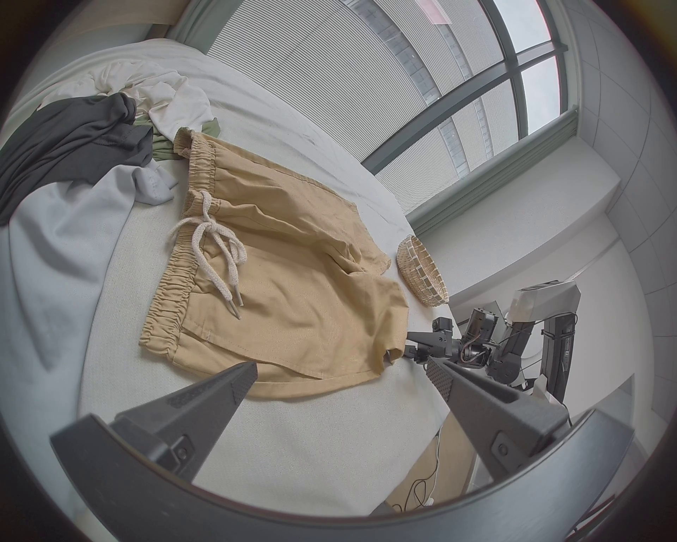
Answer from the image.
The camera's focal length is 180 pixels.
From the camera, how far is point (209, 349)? 12.5 cm
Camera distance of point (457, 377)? 6.6 cm
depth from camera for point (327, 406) 18.4 cm
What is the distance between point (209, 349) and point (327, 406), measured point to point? 14.5 cm
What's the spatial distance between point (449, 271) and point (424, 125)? 144.8 cm
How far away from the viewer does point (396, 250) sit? 65.7 cm
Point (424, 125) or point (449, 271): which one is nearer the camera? Point (424, 125)
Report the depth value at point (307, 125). 73.8 cm
